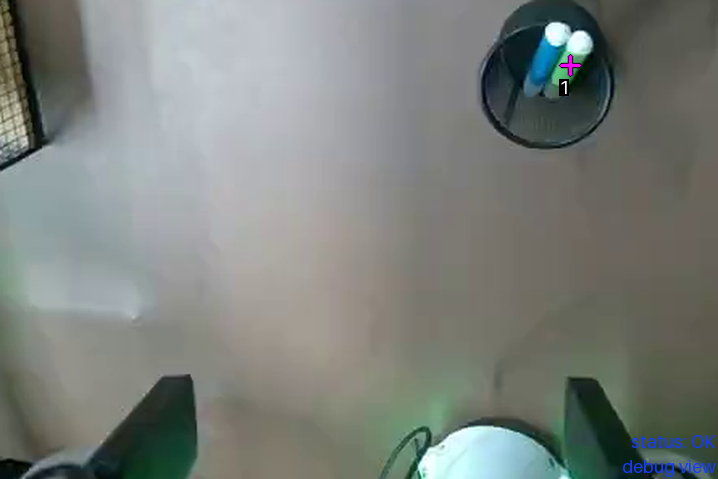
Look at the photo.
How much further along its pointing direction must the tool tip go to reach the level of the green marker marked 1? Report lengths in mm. 261
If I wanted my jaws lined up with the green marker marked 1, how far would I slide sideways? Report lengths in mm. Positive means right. +106
